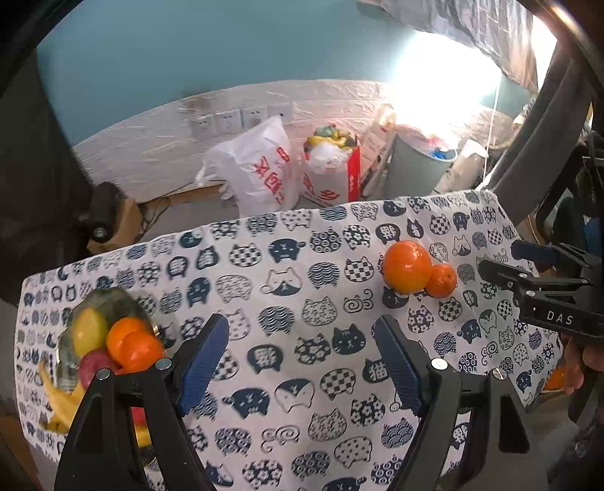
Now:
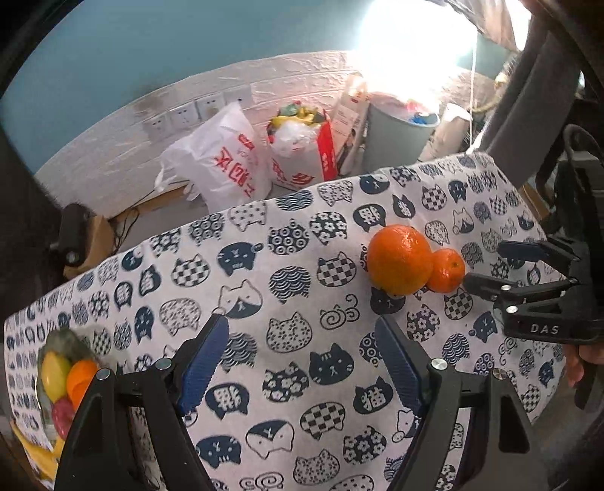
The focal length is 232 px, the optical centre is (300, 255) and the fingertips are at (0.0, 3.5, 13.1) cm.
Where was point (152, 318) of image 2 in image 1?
[208, 288]
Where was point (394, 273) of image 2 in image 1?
[401, 278]
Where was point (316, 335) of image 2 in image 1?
[339, 315]
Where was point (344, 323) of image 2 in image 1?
[361, 310]
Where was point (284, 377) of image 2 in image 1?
[312, 344]
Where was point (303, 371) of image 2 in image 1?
[327, 341]
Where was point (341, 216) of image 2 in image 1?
[367, 230]
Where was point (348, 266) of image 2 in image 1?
[368, 268]
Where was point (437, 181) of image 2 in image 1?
[444, 211]
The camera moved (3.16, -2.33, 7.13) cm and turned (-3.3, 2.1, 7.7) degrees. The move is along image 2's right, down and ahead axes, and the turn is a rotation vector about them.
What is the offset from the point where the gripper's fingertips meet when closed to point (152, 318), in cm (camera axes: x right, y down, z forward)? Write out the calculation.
Match in image 1: (208, 288)
Lens distortion: too large to triangulate
Depth by eye ≈ 19.0 cm
Right of the camera ≈ -14.7 cm
Down from the camera ≈ 6.3 cm
From the fingertips = (right, down, depth) − fingertips = (-14.7, 6.3, 19.0) − (0.0, 3.5, 13.1) = (-14.7, 2.8, 5.9) cm
Would closing now pinch that exact spot? no
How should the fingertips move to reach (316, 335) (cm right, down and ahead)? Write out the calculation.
Match in image 1: (339, 315)
Lens distortion: small
Corrected for the turn = (339, 315) rotated by (3.3, -2.1, -7.7) degrees = (337, 296)
Disparity in y = 296 − 335 = -39 px
Pixels from centre = 296 − 255 = 41 px
Depth = (focal length × move down − pixels from centre × move ahead) ÷ disparity = (232 × (-2.33) − 41 × 7.13) ÷ (-39) = (-540.56 − 292.33) ÷ (-39) = -832.89 ÷ (-39) = 21.4 cm
Right of the camera ≈ 1.5 cm
Down from the camera ≈ 7.7 cm
From the fingertips = (right, down, depth) − fingertips = (1.5, 7.7, 21.4) − (0.0, 3.5, 13.1) = (1.5, 4.2, 8.3) cm
Would closing now pinch that exact spot? no
